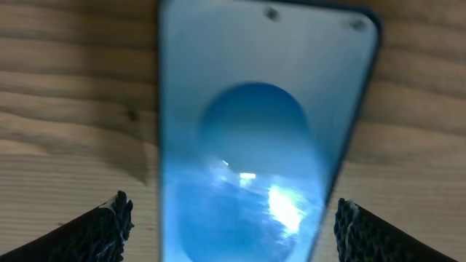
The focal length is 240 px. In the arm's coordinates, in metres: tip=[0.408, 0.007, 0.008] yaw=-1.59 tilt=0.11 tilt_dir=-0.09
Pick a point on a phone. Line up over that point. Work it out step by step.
Phone: at (266, 62)
Going straight down, the gripper lands at: (232, 195)
Error right in the image ≈ 0.012 m
Error up in the image ≈ 0.058 m
Image right, in the arm's axes = (cos(yaw), sin(yaw)) = (cos(-1.59), sin(-1.59)) = (-0.019, -1.000)
Image up, in the arm's axes = (-sin(yaw), cos(yaw)) = (1.000, -0.019)
Move = error right · image right + error up · image up = 0.012 · (-0.019, -1.000) + 0.058 · (1.000, -0.019) = (0.058, -0.013) m
Goal = tip + move = (0.408, 0.007) + (0.058, -0.013) = (0.466, -0.006) m
Distance to move = √(0.058² + (-0.013)²) = 0.059 m
Lined up before the move (within 0.02 m)? 0.059 ≥ 0.02, so no
